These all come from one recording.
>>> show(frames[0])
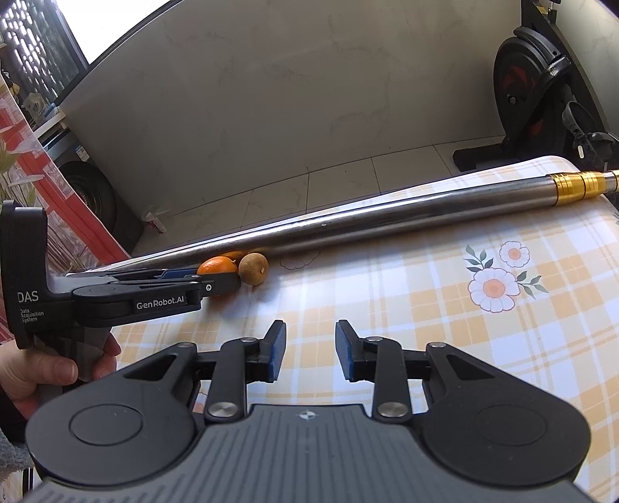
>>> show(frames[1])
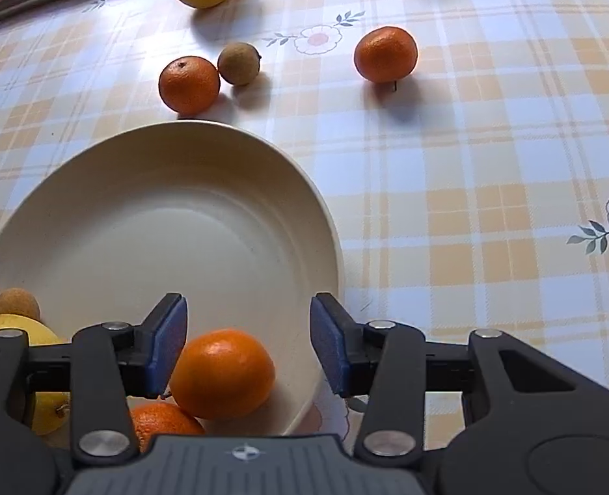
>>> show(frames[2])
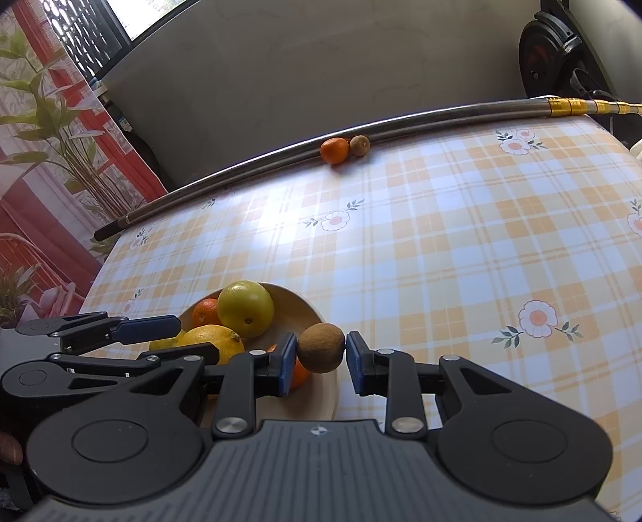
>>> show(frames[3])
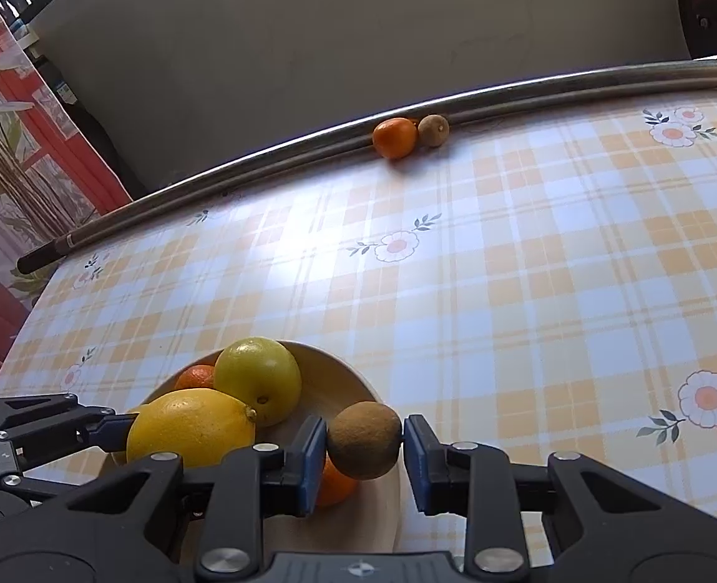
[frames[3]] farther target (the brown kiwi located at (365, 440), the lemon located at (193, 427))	The lemon
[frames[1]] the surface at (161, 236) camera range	0.246 meters
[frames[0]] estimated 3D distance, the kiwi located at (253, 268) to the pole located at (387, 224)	0.120 meters
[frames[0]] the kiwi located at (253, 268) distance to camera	0.250 meters
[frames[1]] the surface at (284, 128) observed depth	0.267 meters
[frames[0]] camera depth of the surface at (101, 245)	0.839 meters
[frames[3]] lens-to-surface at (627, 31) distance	1.068 meters
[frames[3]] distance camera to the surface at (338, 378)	0.233 meters
